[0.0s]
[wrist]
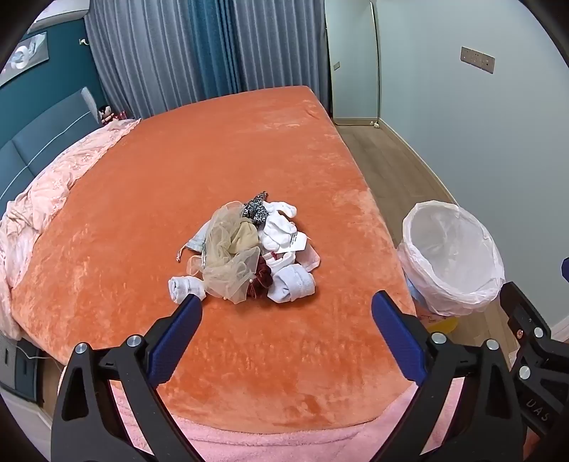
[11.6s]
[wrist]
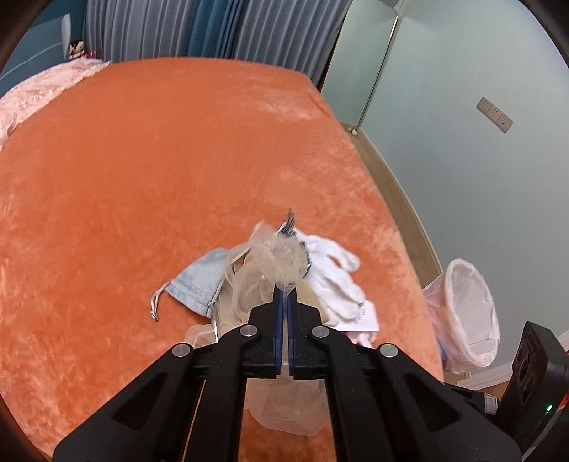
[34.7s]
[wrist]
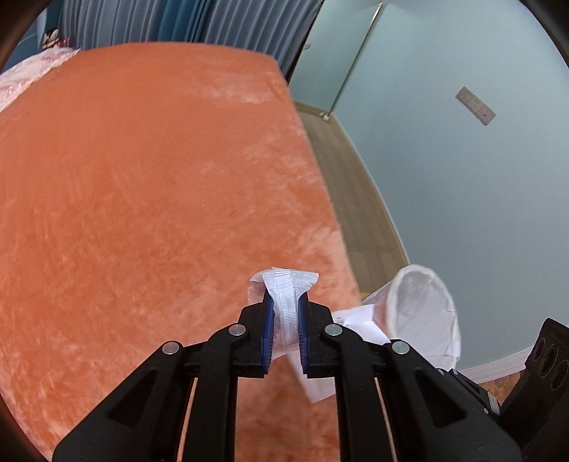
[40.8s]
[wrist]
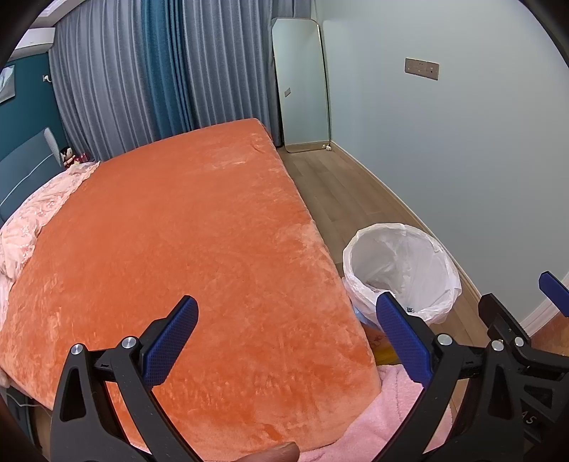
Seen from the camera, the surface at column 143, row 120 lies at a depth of 1577 millimetres.
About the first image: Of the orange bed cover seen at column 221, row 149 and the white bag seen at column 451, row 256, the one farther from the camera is the orange bed cover.
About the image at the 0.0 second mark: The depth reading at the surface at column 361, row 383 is 231 millimetres.
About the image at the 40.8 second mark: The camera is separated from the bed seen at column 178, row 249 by 503 millimetres.
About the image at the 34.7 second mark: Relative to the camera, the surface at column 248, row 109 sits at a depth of 513 millimetres.
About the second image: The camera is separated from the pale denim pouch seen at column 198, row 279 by 229 millimetres.
